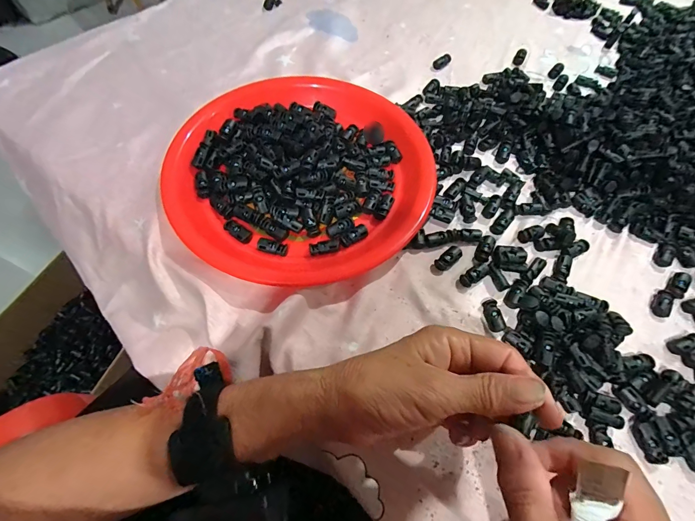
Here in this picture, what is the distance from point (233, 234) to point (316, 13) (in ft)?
1.27

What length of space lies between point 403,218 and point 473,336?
0.457 feet

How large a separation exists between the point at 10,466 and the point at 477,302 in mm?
338

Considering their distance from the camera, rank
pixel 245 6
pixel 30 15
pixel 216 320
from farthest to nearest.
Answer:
pixel 30 15
pixel 245 6
pixel 216 320

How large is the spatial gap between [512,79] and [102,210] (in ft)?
1.62

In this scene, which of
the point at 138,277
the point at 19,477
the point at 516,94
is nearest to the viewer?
the point at 19,477

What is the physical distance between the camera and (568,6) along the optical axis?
1.754 feet

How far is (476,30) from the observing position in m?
0.51

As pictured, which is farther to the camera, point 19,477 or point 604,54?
point 604,54

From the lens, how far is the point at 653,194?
345 mm

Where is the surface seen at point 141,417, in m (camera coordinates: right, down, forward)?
(-0.125, 0.096, 0.207)

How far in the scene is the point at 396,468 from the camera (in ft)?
0.85

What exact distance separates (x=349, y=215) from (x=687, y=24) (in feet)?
2.05

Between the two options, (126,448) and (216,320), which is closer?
(126,448)

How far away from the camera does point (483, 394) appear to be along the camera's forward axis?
0.619 ft

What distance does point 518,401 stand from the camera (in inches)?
7.25

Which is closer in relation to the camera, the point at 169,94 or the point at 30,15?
the point at 169,94

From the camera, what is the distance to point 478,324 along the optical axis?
29.6cm

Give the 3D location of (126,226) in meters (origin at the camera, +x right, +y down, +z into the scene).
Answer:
(-0.207, -0.032, 0.318)

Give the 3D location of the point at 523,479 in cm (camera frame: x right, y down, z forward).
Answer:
(8.7, 10.8, 16.7)

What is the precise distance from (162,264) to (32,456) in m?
0.15

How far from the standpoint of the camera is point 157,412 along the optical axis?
0.21m

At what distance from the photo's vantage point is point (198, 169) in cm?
33.9
